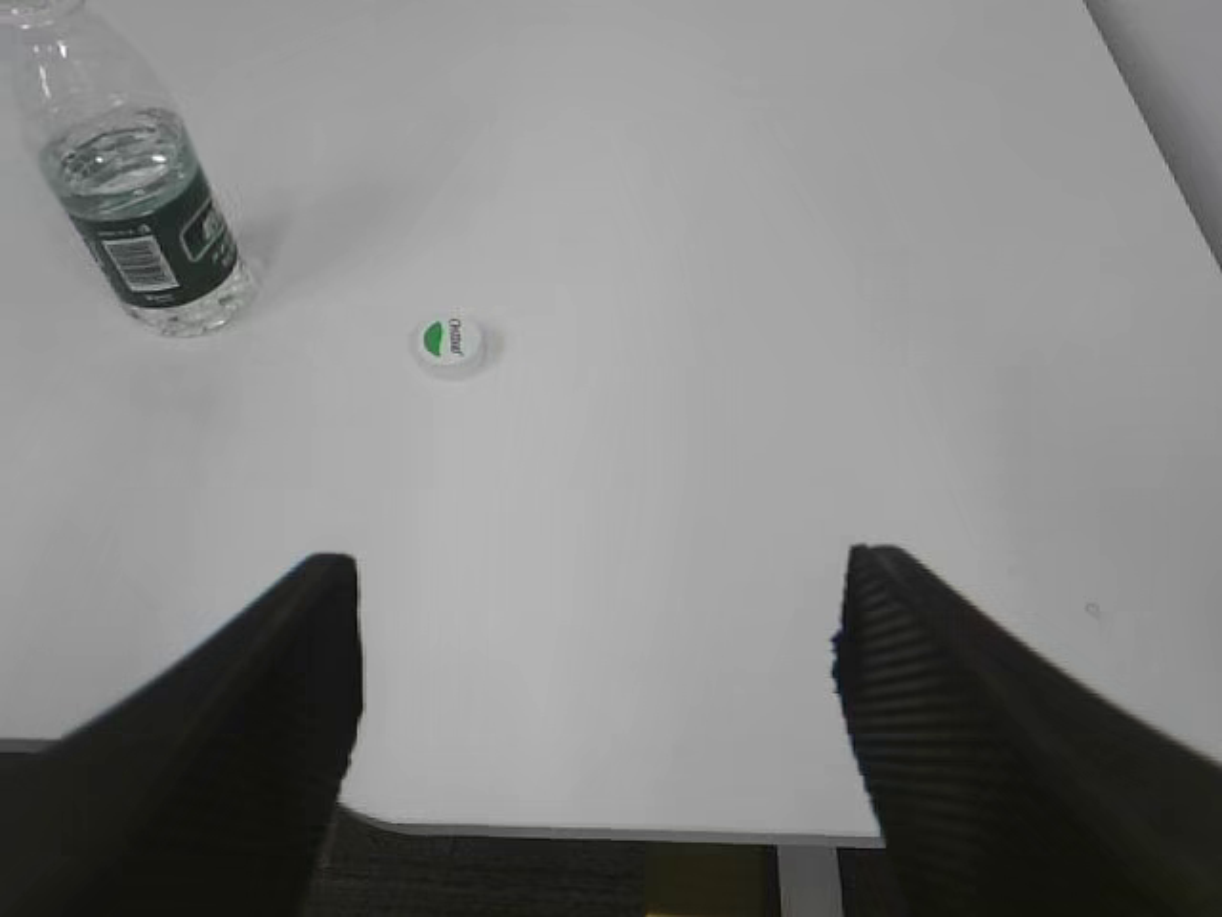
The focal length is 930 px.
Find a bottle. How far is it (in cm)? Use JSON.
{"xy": [107, 138], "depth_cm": 36.1}
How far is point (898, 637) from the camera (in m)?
0.10
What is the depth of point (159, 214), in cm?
38.7
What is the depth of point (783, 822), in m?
0.32
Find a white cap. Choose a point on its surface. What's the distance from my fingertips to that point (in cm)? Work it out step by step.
Where the fingertips would meet: pixel (606, 620), depth: about 12.1 cm
White cap: pixel (447, 344), depth: about 43.0 cm
Ahead = object depth - fingertip depth = 43.0 - 12.1 = 30.9 cm
Right of the fingertips: about -7.6 cm
Down from the fingertips: about -6.2 cm
Straight-line distance = sqrt(ahead^2 + right^2 + down^2) = sqrt(30.9^2 + (-7.6)^2 + (-6.2)^2) = 32.4 cm
